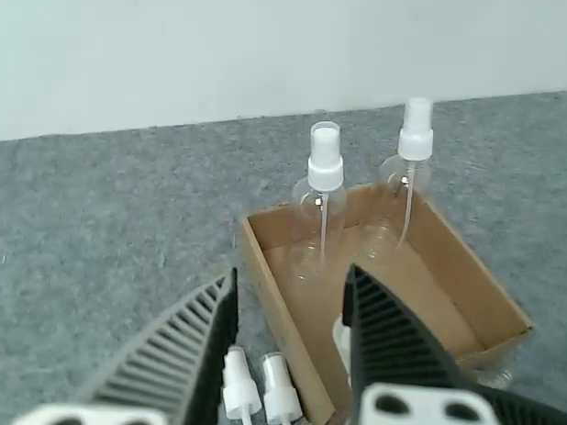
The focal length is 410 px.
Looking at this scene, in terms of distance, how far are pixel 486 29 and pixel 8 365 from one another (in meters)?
0.598

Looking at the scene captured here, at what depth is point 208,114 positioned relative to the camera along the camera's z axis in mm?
528

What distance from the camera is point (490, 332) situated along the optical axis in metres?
0.306

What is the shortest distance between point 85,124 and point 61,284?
0.265 metres

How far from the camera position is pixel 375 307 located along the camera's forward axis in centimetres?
10.4

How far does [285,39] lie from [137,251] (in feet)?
1.003

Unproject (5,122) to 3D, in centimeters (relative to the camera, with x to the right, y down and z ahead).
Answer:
(-33.7, -10.9, 50.5)

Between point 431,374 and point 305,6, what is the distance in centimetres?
47.8

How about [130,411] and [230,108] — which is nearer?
[130,411]

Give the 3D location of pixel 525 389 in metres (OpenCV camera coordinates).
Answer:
(0.167, 0.122, 0.285)

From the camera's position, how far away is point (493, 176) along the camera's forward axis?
42.2 centimetres

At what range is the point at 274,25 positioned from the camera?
48.4 centimetres

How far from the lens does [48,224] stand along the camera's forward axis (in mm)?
363

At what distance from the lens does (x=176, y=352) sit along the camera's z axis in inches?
3.55

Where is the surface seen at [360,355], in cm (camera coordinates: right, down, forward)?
(1.6, 3.0, 8.7)

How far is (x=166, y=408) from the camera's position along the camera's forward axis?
0.076 metres

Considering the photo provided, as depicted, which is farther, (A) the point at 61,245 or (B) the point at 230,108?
(B) the point at 230,108

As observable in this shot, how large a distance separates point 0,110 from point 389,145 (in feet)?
1.523

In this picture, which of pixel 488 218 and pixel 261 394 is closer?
pixel 261 394

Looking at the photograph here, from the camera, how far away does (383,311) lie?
103mm

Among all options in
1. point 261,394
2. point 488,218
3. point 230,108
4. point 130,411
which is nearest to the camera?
point 130,411

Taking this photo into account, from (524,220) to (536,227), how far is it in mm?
11

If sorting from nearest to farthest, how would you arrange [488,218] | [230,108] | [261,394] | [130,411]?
[130,411], [261,394], [488,218], [230,108]
